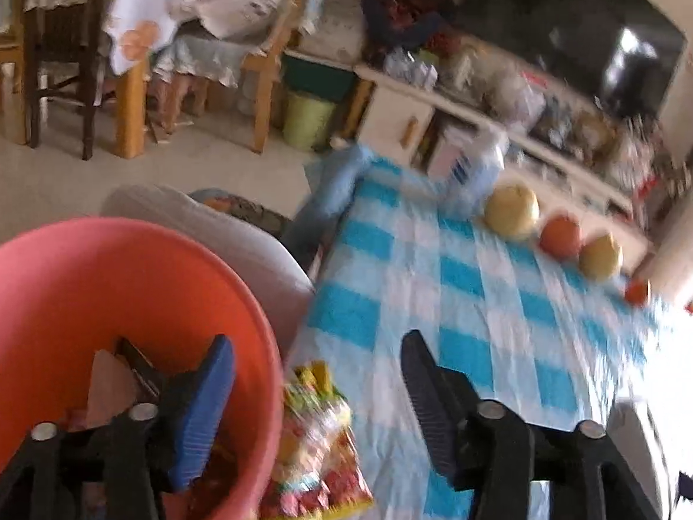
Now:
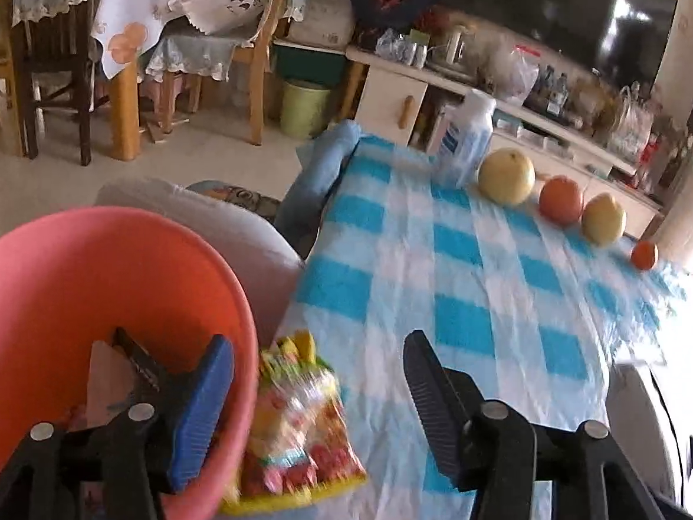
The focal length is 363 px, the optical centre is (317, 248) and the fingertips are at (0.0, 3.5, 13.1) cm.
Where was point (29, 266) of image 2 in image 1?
[38, 272]
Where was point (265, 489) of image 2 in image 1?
[281, 513]
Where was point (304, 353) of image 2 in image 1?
[321, 382]
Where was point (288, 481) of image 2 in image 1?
[302, 505]
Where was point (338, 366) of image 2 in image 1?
[350, 395]
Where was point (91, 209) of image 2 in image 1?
[104, 220]
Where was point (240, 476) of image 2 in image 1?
[261, 501]
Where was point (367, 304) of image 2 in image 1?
[375, 333]
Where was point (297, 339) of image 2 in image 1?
[314, 368]
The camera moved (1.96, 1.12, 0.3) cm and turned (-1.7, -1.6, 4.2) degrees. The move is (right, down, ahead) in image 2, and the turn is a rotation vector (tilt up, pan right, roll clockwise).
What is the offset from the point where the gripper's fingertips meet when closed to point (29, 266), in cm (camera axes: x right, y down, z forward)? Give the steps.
Same point in image 1: (38, 272)
Lens distortion: too large to triangulate
Estimated depth: about 19.5 cm
Right of the camera: about -20.3 cm
Down from the camera: about 1.3 cm
Offset = (right, down, depth) - fingertips = (-20.3, 1.3, 19.5) - (0.0, 3.5, 13.1) = (-20.3, -2.2, 6.4) cm
Between the fingers? no
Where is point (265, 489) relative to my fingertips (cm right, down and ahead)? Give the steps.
Same point in image 1: (281, 513)
Lens distortion: too large to triangulate
Estimated depth: about 13.6 cm
Right of the camera: about -2.4 cm
Down from the camera: about 10.9 cm
Offset = (right, down, depth) - fingertips = (-2.4, 10.9, 13.6) - (0.0, 3.5, 13.1) = (-2.4, 7.4, 0.5) cm
Between the fingers? no
